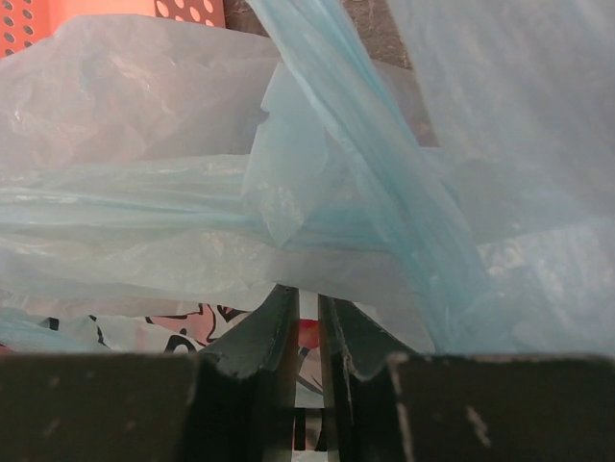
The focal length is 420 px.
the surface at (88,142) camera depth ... 9 inches
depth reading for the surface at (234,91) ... 9 inches
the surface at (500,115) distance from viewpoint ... 8 inches
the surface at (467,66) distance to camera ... 9 inches
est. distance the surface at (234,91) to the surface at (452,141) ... 5 inches
